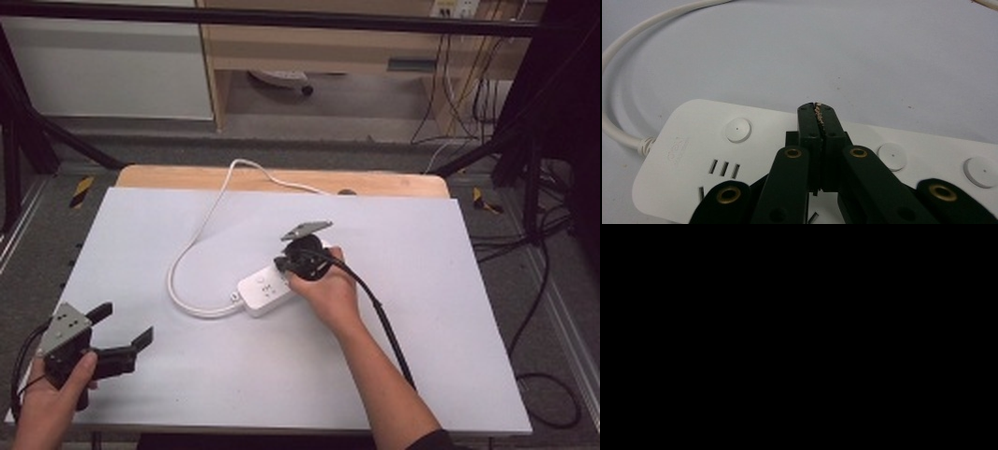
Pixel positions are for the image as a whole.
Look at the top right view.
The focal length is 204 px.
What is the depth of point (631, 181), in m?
0.14
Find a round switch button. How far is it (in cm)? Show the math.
Location: (738, 129)
Edges: (725, 130), (751, 130)
Size in pixels = 751 − 725 = 26 px
Actual size ≈ 1.5 cm
Depth = focal length × actual size ÷ size in pixels = 204 × 1.5 ÷ 26 = 11.8 cm
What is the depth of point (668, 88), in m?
0.17
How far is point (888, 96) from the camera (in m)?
0.16
